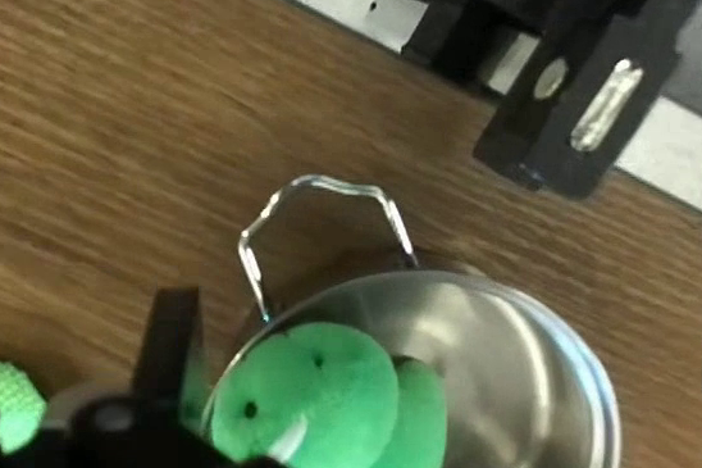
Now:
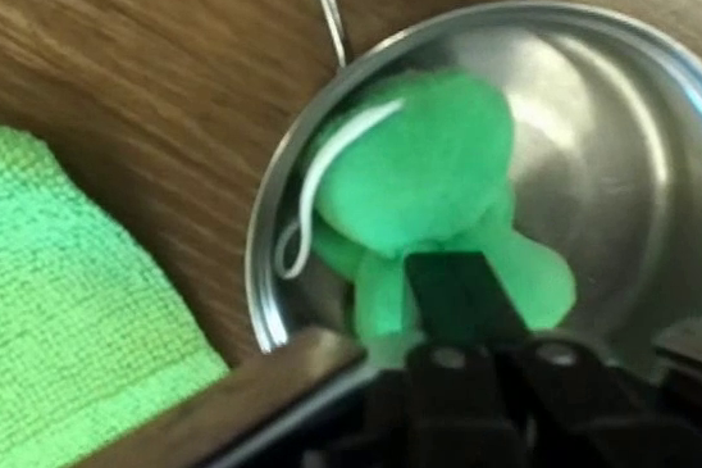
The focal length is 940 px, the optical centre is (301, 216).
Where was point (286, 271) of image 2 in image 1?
out of view
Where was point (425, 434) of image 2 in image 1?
on the gripper
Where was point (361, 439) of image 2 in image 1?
on the gripper
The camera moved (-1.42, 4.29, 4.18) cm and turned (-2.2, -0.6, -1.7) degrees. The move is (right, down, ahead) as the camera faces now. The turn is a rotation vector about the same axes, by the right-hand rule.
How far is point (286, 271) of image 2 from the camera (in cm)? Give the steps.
Match in image 1: out of view, so can't triangulate
Depth by eye ≈ 18.9 cm
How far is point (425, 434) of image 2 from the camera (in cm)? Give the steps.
Match in image 1: it moves with the camera, so can't triangulate
Depth by eye ≈ 11.0 cm
